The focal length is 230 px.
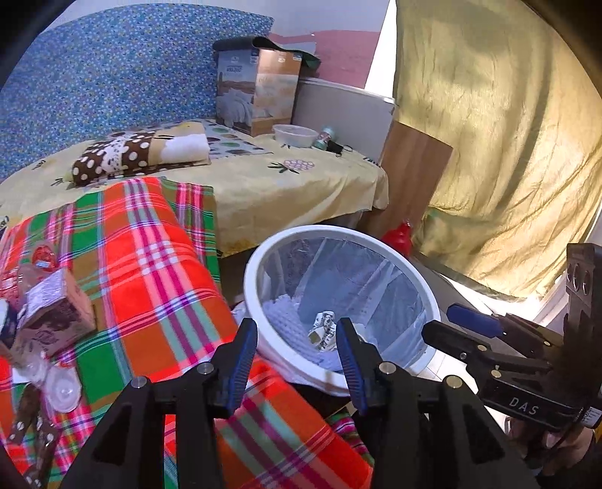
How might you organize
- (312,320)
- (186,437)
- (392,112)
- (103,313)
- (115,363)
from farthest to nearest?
(392,112) > (312,320) > (103,313) > (115,363) > (186,437)

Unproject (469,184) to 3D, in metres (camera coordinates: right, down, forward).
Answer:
(0.736, -0.345, 0.759)

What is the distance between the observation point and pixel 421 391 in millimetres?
67

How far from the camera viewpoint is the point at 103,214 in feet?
0.81

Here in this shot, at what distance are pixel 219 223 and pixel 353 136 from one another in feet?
2.77

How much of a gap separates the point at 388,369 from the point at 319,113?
4.350ft

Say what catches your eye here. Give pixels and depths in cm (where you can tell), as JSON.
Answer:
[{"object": "plaid cloth", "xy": [151, 271], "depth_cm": 20.1}, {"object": "dotted pillow", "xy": [128, 156], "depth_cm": 48.5}, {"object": "white round bin", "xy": [341, 235], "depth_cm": 34.2}, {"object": "crumpled paper wrapper", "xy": [324, 331], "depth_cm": 32.3}, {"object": "yellow curtain", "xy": [508, 151]}, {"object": "bowl", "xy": [295, 135], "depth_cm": 95.8}]

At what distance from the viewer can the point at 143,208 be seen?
0.894ft

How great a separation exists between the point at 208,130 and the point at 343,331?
49.46 inches

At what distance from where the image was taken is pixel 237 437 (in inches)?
4.71

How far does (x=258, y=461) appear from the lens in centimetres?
11.0

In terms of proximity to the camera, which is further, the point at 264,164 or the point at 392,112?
the point at 392,112

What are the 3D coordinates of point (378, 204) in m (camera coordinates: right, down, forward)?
(0.365, -0.272, 1.000)

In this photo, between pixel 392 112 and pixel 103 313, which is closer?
pixel 103 313

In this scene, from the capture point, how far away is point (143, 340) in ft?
0.50

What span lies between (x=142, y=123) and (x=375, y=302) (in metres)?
1.42

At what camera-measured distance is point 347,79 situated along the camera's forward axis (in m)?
0.92

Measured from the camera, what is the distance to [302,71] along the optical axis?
1.01 metres
